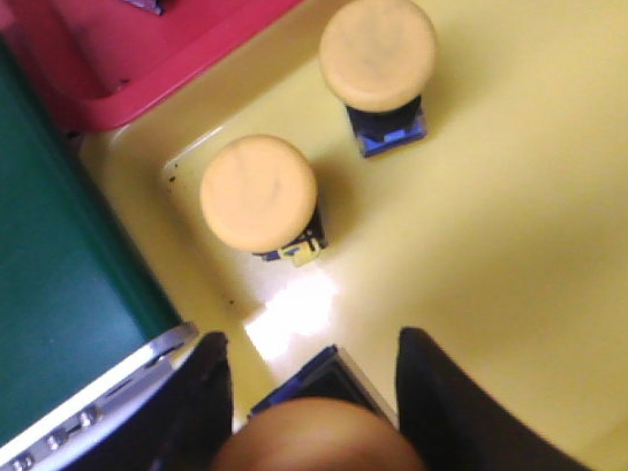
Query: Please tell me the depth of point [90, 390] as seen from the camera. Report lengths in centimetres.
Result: It's about 19.3 cm away.
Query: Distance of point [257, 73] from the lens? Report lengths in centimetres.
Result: Maybe 25.4 cm.
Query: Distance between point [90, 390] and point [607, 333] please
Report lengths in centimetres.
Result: roughly 20.2 cm
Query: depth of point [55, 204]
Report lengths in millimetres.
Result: Maybe 201 mm.
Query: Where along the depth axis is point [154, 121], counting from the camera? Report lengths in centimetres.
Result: 24.5 cm from the camera.
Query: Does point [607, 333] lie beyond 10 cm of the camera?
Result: Yes.
